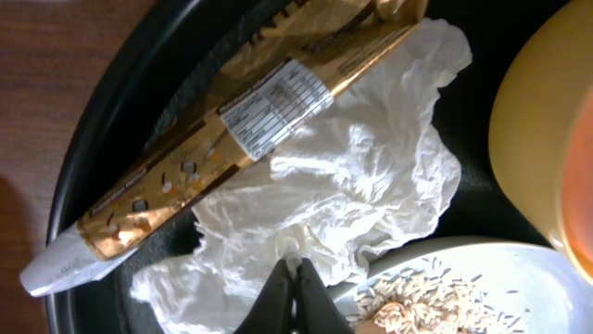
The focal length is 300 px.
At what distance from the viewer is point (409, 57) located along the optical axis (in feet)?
0.32

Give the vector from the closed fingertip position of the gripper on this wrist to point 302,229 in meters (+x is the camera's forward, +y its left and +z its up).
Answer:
(0.006, -0.002, 0.013)

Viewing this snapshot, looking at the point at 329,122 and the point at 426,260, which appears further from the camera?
the point at 426,260

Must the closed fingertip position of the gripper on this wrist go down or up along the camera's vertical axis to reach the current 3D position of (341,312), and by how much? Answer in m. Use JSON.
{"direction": "down", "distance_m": 0.034}

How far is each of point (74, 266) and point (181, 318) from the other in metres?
0.04

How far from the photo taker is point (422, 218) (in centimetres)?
10.3

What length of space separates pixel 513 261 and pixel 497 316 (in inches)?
1.30

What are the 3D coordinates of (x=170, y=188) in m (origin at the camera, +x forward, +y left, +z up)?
(0.088, 0.038, -0.006)

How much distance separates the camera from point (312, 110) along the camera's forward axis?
0.289 feet

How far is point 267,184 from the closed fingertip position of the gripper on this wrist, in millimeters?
30

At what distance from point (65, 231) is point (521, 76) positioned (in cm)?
15.5

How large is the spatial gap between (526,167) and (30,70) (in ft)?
0.58

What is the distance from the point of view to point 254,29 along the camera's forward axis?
0.352 feet

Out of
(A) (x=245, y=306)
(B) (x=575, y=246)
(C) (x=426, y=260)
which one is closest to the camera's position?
(B) (x=575, y=246)

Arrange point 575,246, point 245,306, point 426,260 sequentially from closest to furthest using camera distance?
point 575,246
point 245,306
point 426,260

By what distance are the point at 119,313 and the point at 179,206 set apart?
0.09 meters

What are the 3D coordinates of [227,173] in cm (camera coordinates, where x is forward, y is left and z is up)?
(8.9, 2.1, -0.2)

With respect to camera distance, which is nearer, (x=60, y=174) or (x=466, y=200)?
(x=60, y=174)

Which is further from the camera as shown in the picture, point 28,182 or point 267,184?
point 28,182

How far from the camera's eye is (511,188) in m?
0.11

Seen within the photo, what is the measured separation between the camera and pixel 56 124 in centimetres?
11.6

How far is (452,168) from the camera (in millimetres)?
101

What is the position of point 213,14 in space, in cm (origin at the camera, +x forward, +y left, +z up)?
(10.0, 2.8, 5.1)

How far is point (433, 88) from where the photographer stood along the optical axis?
0.10 metres

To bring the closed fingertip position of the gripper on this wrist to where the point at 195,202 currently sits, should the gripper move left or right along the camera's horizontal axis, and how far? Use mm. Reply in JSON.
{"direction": "left", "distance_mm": 30}

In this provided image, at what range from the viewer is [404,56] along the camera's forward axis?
0.10m

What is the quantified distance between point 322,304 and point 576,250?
80 millimetres
